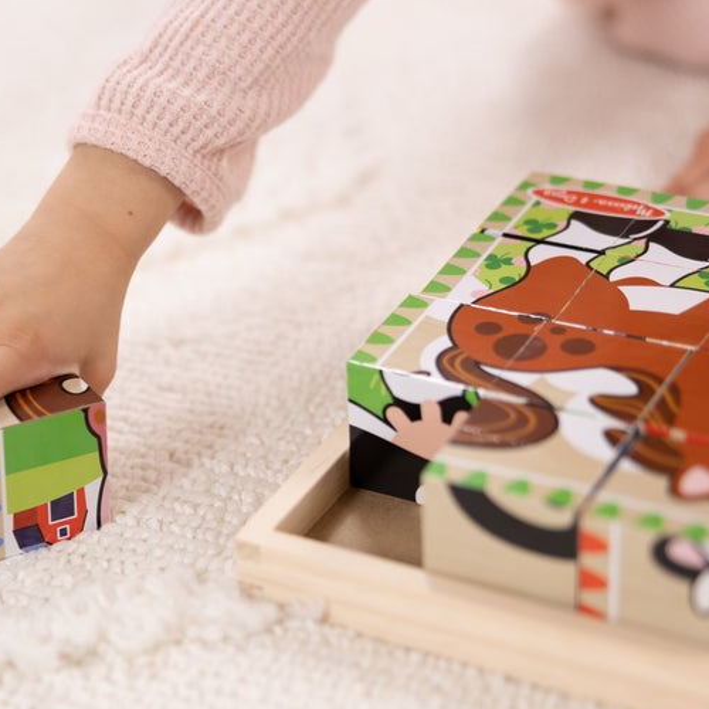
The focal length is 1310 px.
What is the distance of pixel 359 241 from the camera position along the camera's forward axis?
35.1 inches

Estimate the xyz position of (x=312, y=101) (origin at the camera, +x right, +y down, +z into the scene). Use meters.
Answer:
(-0.03, -0.20, 1.06)

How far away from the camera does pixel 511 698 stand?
510 millimetres

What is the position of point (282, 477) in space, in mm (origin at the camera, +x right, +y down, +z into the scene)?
(-36, 62, 655)

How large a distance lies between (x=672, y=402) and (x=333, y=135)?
0.55 metres

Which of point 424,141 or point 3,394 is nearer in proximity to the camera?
point 3,394

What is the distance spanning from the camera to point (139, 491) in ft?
2.12

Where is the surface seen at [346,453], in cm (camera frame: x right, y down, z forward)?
(0, 5, 60)

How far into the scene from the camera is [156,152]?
684 mm

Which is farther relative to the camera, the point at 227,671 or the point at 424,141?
the point at 424,141

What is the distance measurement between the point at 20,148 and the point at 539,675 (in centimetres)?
68

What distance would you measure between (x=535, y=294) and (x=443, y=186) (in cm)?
36

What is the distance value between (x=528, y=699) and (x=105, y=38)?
2.88 feet

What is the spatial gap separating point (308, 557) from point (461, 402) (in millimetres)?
92

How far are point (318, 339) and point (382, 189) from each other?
209 mm

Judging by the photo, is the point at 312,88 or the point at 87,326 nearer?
the point at 87,326

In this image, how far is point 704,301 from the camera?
1.95ft

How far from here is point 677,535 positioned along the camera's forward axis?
458 mm

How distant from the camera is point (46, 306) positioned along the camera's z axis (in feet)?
2.03

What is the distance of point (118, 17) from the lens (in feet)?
4.16

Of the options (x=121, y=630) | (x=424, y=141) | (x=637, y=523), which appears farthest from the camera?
(x=424, y=141)

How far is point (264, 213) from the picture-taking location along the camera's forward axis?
92 centimetres

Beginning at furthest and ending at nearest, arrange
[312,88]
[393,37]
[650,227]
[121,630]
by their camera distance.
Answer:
[393,37] > [312,88] > [650,227] > [121,630]
